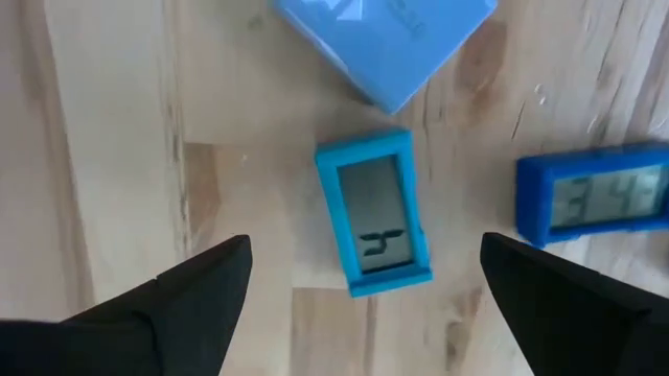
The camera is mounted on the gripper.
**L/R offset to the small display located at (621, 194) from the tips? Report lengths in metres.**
Right 0.101 m

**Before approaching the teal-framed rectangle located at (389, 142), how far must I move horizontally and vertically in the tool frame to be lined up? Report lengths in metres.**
Right 0.007 m and up 0.028 m

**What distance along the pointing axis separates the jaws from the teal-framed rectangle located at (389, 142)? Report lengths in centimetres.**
2.3 cm

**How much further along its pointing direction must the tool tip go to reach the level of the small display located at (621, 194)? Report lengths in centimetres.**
2.8 cm

